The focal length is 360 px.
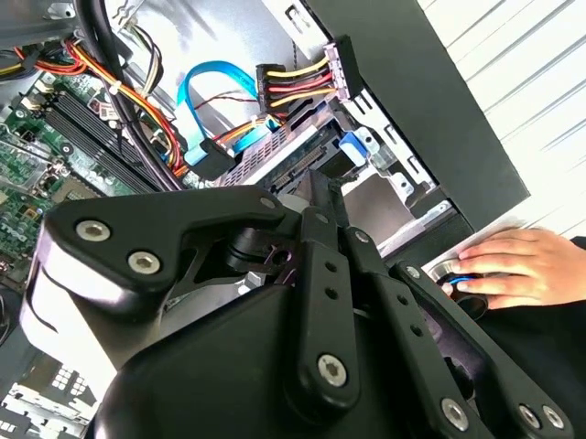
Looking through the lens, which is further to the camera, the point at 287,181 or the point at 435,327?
the point at 287,181

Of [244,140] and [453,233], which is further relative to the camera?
[244,140]

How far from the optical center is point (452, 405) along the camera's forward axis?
68 millimetres

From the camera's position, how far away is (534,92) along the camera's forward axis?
0.344m

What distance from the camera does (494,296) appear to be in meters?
0.428

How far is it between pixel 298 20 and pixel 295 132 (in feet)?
0.234

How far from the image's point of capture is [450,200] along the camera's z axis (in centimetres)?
20.2

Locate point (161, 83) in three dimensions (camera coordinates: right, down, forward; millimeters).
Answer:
(-116, -119, 321)

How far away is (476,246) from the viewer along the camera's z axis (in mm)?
423

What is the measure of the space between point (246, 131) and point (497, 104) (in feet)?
0.823

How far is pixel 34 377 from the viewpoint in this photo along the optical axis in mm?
343

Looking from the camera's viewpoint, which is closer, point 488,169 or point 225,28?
point 488,169

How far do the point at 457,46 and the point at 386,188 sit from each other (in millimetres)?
158

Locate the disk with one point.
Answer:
(307,165)

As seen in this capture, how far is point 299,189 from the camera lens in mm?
155

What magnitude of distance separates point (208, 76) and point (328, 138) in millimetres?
171

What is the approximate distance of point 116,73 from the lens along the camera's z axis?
22.5 centimetres

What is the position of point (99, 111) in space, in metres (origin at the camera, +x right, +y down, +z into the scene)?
(-0.158, -0.087, 0.294)
